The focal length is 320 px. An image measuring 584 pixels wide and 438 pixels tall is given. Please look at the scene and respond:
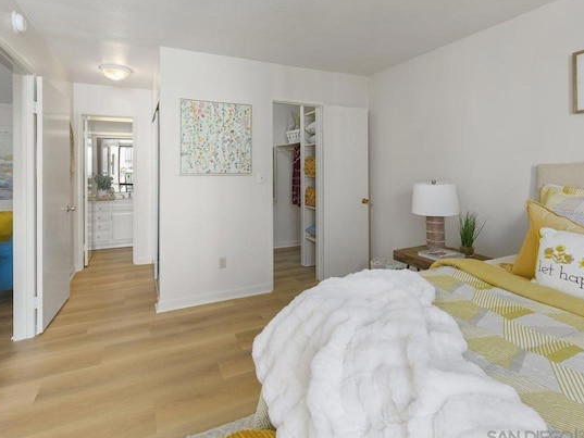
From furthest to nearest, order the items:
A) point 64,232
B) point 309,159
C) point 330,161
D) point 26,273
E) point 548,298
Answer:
point 309,159 → point 330,161 → point 64,232 → point 26,273 → point 548,298

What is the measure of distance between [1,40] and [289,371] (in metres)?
2.47

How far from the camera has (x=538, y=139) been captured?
8.07 ft

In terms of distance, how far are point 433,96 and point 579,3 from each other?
112cm

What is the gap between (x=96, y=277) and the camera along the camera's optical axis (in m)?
3.89

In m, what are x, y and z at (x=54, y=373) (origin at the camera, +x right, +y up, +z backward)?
(-1.52, -0.99, -1.96)

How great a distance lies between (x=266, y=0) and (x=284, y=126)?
338 centimetres

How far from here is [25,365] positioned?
2.02m

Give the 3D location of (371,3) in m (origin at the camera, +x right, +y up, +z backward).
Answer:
(0.55, 1.52, -2.30)

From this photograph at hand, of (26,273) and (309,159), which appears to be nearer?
(26,273)

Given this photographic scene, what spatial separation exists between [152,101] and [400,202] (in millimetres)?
3562

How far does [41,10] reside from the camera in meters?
2.22

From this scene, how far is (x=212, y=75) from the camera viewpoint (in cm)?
311

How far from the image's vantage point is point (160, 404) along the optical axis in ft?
5.66

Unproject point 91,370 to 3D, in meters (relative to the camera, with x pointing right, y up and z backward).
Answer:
(-1.31, -0.99, -2.01)

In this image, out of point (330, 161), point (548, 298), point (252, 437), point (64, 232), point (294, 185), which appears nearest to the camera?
point (252, 437)

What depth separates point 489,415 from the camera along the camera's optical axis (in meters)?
0.63

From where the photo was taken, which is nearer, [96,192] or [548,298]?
[548,298]

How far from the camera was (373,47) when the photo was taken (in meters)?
3.08

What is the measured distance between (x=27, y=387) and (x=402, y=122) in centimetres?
386

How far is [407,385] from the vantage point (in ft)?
2.42

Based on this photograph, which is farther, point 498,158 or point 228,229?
point 228,229

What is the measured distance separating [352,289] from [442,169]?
2.34 m
